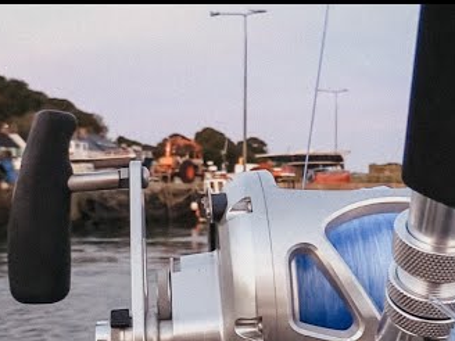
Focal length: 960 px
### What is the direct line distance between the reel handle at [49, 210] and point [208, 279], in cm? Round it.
~8 centimeters

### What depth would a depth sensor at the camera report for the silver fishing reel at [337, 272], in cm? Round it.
~45 centimeters

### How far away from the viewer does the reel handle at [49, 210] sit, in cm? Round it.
~45 centimeters

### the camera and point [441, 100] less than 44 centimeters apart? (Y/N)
Y

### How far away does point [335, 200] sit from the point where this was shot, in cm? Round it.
~47 centimeters

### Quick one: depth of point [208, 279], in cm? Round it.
~48 centimeters

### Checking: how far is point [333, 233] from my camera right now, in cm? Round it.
~46 centimeters

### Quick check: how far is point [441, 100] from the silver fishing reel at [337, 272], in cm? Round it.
~14 centimeters

